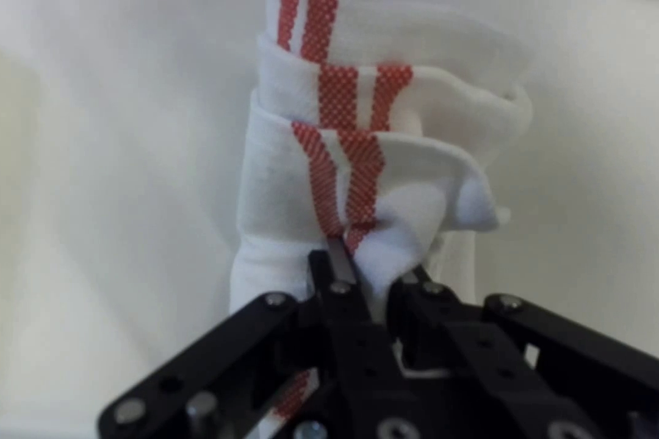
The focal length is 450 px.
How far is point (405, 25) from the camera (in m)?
0.125
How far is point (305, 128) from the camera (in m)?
0.131
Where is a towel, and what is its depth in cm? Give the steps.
Position in the image: (287, 189)
Opposite edges: (244, 149), (486, 176)
Apparent span = √((486 − 244)² + (176 − 149)²) = 244 px
Physical span ≈ 7.5 cm
Depth = focal length × physical span / apparent span = 450 × 7.5 / 244 = 13.8 cm
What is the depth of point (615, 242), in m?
0.183
